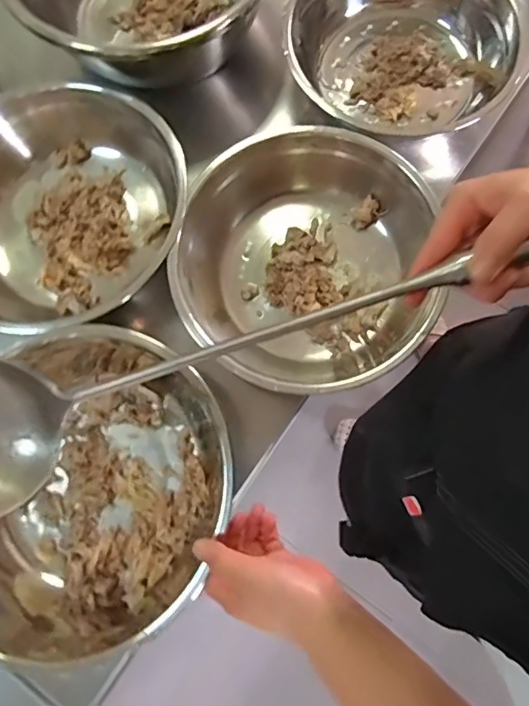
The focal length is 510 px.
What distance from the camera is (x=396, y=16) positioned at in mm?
588

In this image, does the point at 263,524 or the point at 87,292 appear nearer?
the point at 263,524

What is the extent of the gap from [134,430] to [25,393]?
0.748ft

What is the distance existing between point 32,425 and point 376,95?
0.513 m

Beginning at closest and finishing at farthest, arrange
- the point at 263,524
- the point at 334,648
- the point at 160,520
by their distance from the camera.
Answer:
1. the point at 334,648
2. the point at 263,524
3. the point at 160,520

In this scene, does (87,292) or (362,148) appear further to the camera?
(87,292)

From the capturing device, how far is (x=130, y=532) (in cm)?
53.7

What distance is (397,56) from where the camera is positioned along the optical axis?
0.568m

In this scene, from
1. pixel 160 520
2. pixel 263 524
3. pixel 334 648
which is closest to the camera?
pixel 334 648

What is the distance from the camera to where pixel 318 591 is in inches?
16.31

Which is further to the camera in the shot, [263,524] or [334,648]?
[263,524]

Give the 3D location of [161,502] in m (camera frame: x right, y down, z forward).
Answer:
(-0.097, 0.141, 0.545)

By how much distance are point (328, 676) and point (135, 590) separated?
0.666 feet

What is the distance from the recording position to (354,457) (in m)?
0.640

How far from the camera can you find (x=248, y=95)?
70.8 centimetres

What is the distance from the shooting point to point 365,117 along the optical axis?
593mm

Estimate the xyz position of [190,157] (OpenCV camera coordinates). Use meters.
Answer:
(-0.093, -0.259, 0.650)

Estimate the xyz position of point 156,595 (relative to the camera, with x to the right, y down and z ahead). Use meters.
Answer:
(-0.094, 0.216, 0.522)

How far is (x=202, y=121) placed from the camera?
2.207 feet

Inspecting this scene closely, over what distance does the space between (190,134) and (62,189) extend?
0.600ft

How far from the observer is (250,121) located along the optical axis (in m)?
0.750

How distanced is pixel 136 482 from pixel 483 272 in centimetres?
40.2

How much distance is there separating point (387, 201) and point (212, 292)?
221 millimetres
